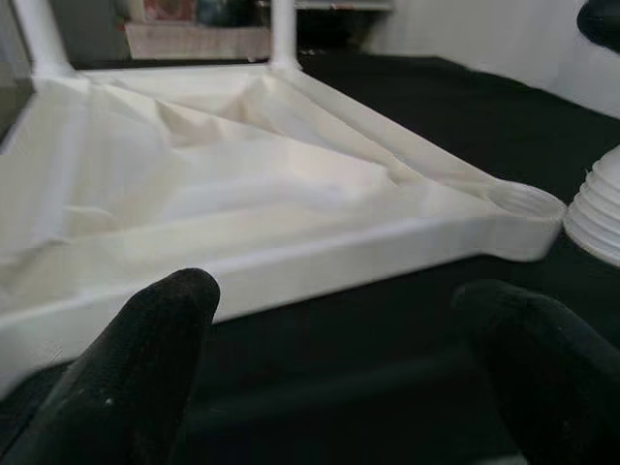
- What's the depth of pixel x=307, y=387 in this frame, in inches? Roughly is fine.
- 7in or so.
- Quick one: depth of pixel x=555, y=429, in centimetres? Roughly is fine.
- I'd say 7cm.
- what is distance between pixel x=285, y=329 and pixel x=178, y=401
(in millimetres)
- About 132mm.
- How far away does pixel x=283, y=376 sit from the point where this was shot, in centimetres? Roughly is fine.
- I'd estimate 18cm.
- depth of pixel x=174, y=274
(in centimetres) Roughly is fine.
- Around 9cm.
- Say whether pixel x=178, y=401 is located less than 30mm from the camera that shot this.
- No.
